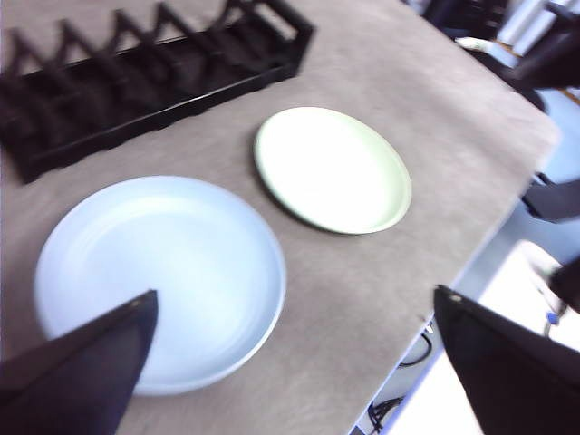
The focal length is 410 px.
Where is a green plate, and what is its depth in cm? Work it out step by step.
Location: (324, 163)
Opposite edges: (263, 124), (401, 216)
Size in pixels = sqrt((401 - 263)^2 + (216 - 124)^2) = 166 px
Real size ≈ 20.5 cm
Distance = focal length * real size / size in pixels = 410 * 20.5 / 166 = 50.6 cm
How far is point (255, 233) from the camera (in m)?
0.411
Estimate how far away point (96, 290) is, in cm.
34.8
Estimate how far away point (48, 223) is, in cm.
36.9
